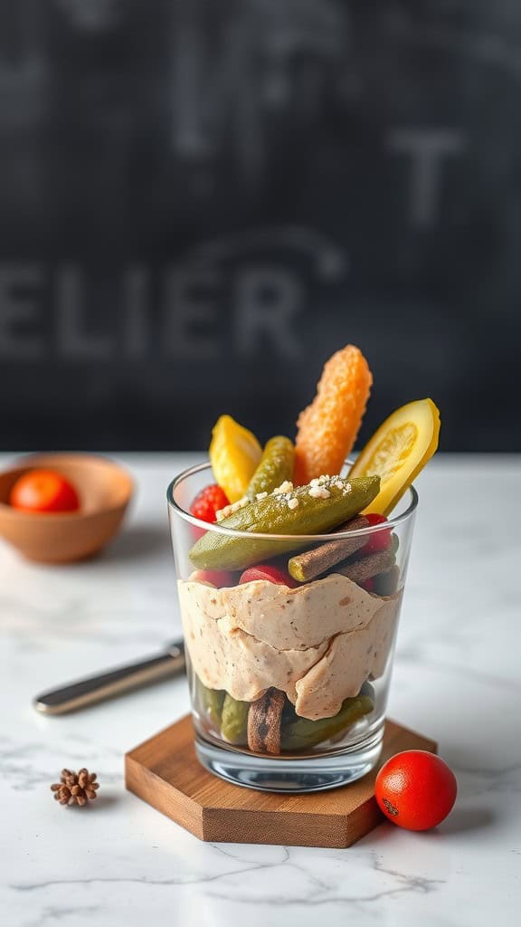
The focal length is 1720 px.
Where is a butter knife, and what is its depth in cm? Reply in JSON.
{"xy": [112, 682], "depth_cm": 66.9}
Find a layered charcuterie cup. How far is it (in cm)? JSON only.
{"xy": [290, 639], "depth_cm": 54.8}
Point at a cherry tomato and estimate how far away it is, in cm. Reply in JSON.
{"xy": [415, 789], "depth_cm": 56.6}
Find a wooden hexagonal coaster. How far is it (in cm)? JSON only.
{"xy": [251, 807], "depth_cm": 57.0}
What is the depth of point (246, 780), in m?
0.582
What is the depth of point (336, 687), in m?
0.562
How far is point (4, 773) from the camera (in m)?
0.616
